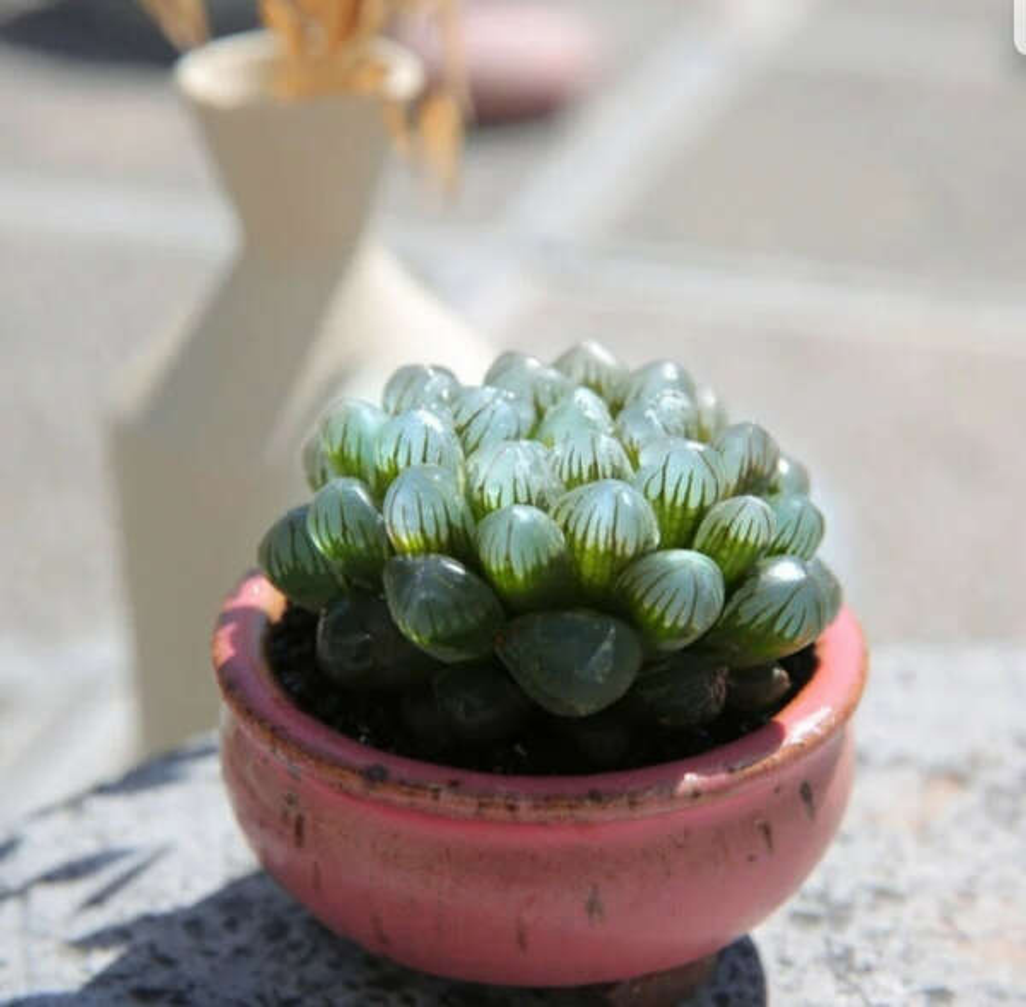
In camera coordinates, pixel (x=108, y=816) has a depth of 40.8 cm.
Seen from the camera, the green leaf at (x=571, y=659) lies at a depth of 31.5 cm.
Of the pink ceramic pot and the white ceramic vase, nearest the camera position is the pink ceramic pot.
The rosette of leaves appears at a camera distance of 31.9 cm.
